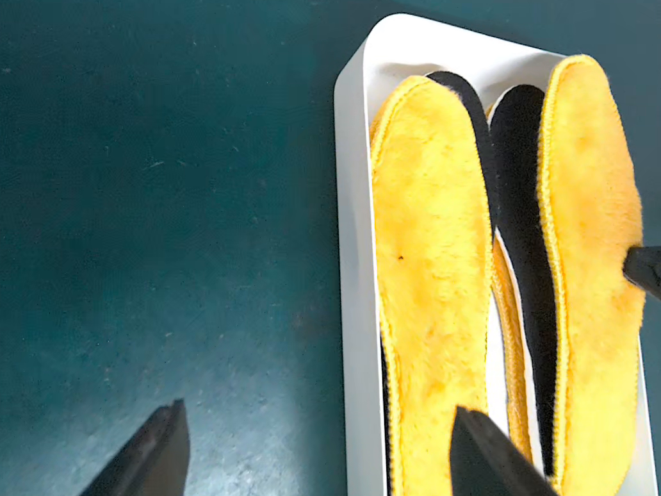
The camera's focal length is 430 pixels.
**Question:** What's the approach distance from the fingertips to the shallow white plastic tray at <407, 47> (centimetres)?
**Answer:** 16.0 centimetres

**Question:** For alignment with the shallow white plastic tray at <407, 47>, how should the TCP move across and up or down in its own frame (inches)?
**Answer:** 1.7 inches right; 2.0 inches up

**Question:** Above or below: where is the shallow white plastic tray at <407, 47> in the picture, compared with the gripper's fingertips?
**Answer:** above

